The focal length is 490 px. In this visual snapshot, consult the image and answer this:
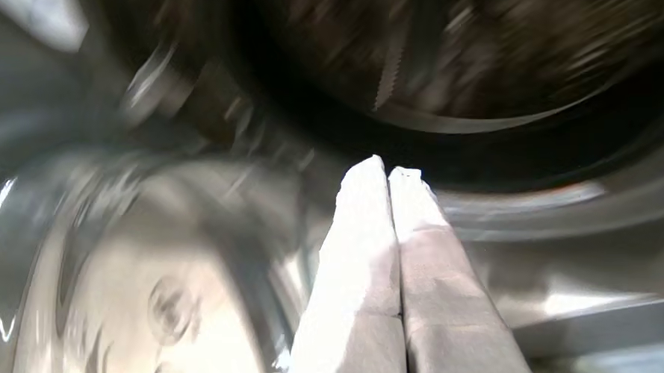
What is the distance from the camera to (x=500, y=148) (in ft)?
1.925

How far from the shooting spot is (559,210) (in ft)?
1.856

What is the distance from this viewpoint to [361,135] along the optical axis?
2.075ft

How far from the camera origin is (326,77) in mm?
638

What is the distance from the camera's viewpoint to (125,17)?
424 millimetres

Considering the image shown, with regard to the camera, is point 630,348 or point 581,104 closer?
point 581,104

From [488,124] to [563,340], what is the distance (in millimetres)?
313

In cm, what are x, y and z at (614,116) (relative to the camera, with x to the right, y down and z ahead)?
(29.5, -7.4, 50.0)

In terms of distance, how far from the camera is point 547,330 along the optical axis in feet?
1.917

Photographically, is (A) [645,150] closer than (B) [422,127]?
Yes

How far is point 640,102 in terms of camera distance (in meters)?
0.467

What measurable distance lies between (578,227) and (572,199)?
1.29 inches

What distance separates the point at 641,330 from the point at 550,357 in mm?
139

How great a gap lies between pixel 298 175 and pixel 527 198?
0.922ft

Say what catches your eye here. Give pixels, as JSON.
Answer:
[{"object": "door", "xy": [87, 315]}]

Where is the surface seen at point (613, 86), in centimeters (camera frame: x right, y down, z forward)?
(30.3, -10.7, 51.5)

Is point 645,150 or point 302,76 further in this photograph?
point 302,76

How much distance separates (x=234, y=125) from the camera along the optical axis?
0.578 meters
